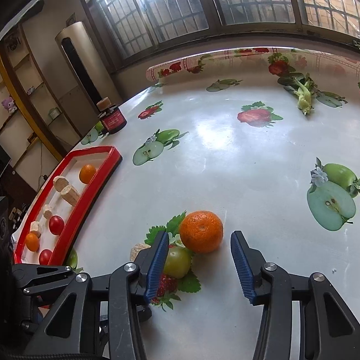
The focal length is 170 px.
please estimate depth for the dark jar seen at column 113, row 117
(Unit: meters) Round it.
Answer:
0.38 m
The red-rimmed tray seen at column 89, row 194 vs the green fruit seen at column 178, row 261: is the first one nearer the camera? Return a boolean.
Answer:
False
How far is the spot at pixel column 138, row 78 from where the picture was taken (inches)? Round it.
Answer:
64 in
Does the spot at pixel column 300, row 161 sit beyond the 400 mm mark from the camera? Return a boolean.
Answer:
False
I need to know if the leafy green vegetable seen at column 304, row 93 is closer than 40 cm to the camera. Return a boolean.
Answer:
True
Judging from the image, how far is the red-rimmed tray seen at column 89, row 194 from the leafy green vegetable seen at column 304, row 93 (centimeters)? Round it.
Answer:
39 cm
